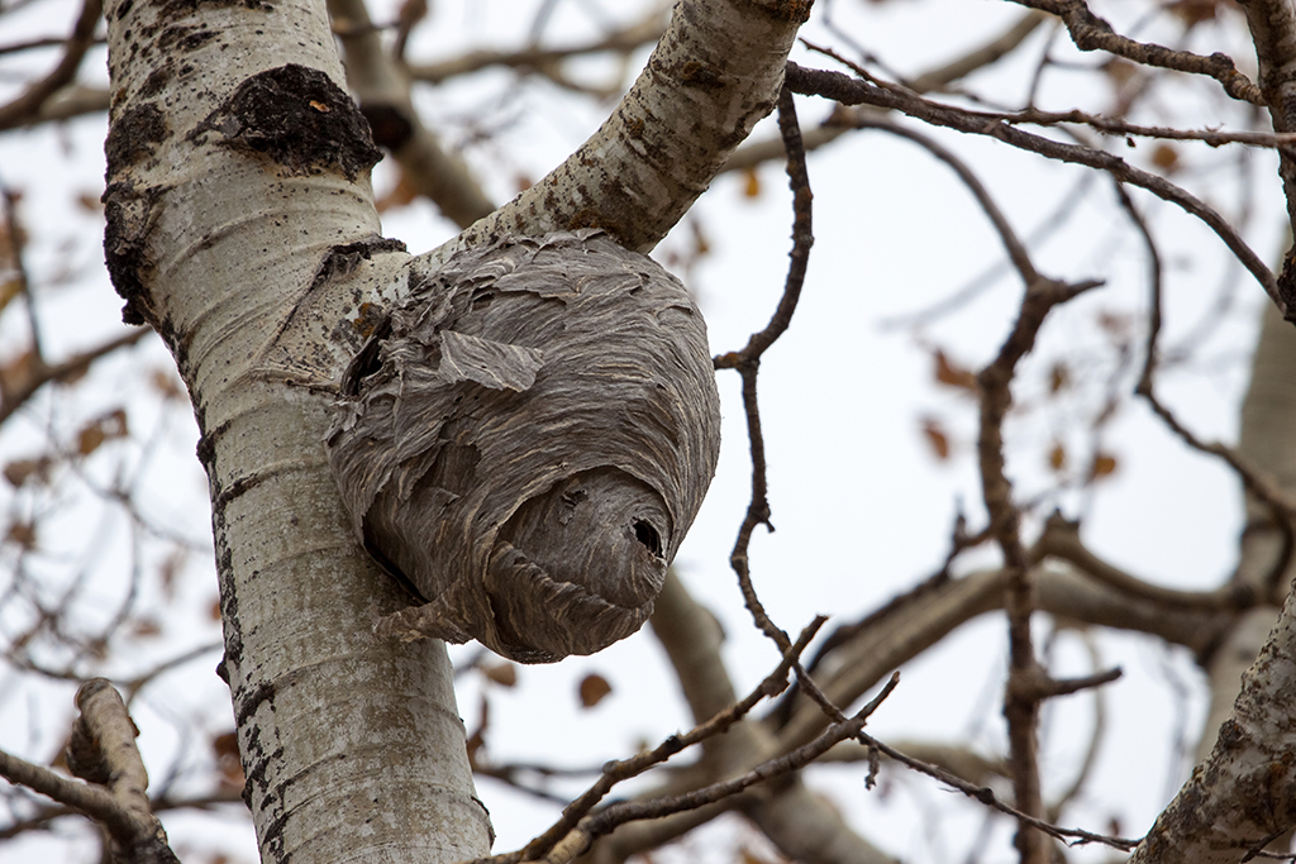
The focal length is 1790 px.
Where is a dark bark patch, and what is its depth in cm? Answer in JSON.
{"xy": [295, 123], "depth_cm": 132.6}
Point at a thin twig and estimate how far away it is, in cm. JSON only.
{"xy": [1032, 144], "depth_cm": 125.2}
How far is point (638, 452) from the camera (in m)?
1.268
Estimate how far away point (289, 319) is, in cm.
126.2
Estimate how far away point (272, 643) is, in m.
1.182
